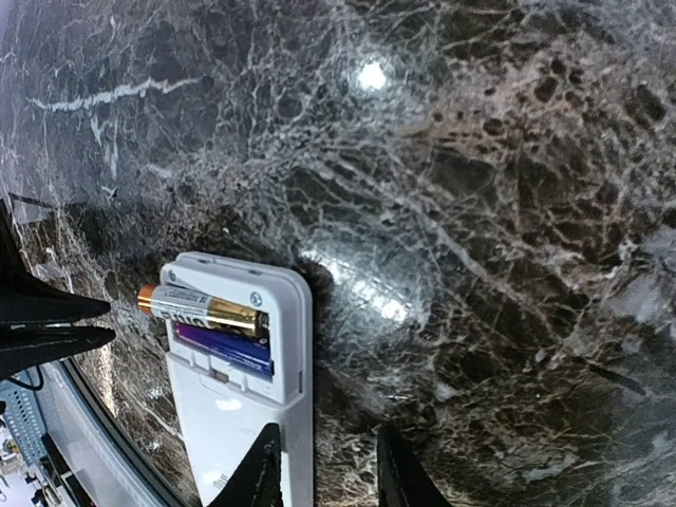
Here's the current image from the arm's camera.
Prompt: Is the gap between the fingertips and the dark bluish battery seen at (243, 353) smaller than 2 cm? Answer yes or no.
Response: No

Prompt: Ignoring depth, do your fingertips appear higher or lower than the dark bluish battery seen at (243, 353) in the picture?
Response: Lower

